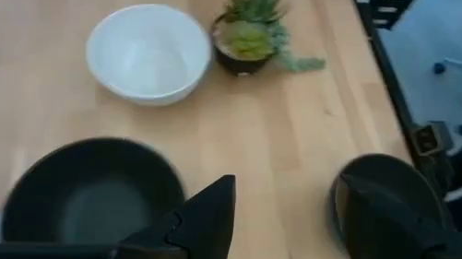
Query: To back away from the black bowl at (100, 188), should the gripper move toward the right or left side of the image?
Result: right
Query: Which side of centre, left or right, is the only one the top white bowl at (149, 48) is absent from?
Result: right
